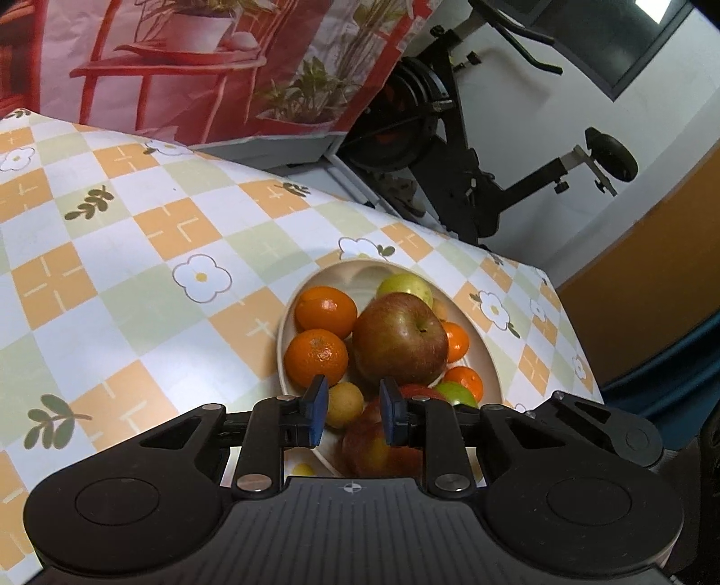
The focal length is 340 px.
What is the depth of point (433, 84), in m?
0.962
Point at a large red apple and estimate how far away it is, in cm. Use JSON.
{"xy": [398, 336], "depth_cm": 19.7}
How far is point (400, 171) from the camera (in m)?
1.284
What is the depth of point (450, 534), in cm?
4.6
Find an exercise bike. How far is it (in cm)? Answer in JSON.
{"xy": [393, 137], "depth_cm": 114.7}
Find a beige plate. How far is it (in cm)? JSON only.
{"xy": [358, 279], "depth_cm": 27.1}
